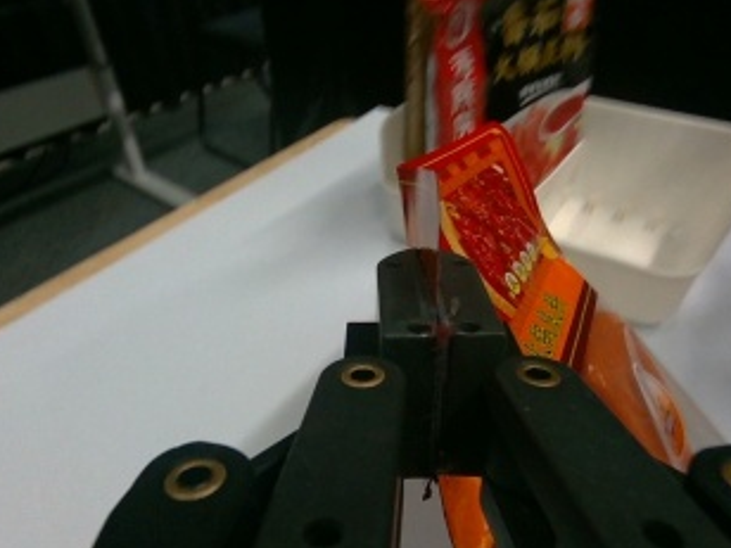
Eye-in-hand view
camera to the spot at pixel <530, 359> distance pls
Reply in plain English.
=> The spot at pixel <530, 359> sits about 3.0 inches away.
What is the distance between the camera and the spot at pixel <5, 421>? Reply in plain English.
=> The camera is 11.5 inches from the spot at pixel <5, 421>.
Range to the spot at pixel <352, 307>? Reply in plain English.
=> 14.1 inches, roughly.
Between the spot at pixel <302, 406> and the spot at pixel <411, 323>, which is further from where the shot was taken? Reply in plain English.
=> The spot at pixel <302, 406>.
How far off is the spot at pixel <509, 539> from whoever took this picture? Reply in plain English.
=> About 2.8 inches.
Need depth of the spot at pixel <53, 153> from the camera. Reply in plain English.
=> About 79.2 inches from the camera.
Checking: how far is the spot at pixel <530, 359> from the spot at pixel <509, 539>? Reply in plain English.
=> Roughly 1.0 inches.
